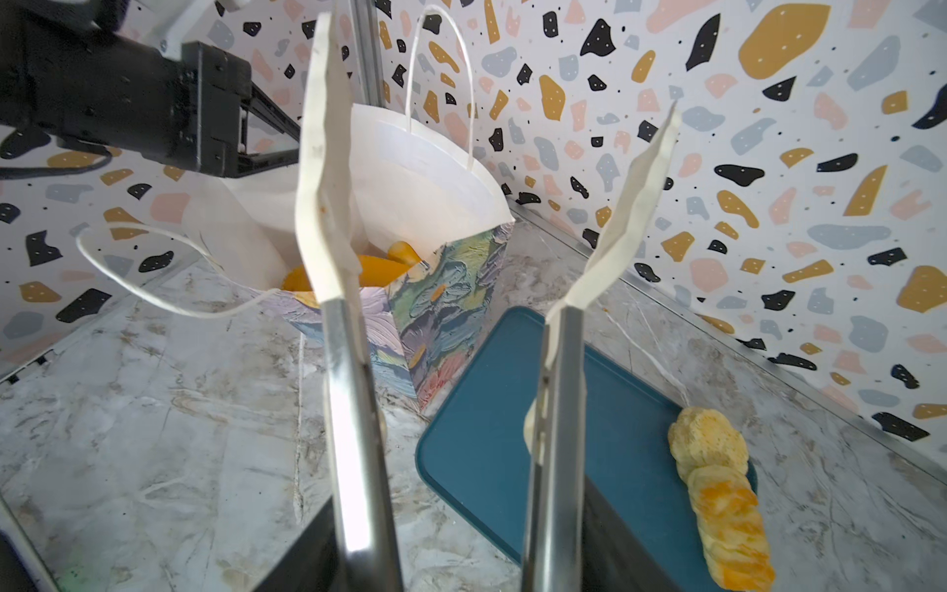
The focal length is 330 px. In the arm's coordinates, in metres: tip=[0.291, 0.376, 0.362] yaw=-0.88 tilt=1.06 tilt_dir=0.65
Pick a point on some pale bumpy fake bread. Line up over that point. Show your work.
Pale bumpy fake bread: pixel (705, 440)
Going straight down, the gripper lands at: (440, 521)
Offset right in the image ≈ 0.314 m
Offset up in the image ≈ 0.072 m
Image right, in the arm's axes = (cos(yaw), sin(yaw)) = (cos(-0.88), sin(-0.88)) = (0.637, -0.771)
Image up, in the arm's axes = (-sin(yaw), cos(yaw)) = (0.771, 0.637)
Move = offset right × image right + offset up × image up = 0.314 × (0.637, -0.771) + 0.072 × (0.771, 0.637) = (0.256, -0.196) m
Goal = tip + move = (0.291, 0.376) + (0.256, -0.196) = (0.547, 0.180) m
Length of the move = √(0.256² + (-0.196)²) = 0.322 m
Lined up before moving (within 0.02 m)? 0.322 ≥ 0.02, so no
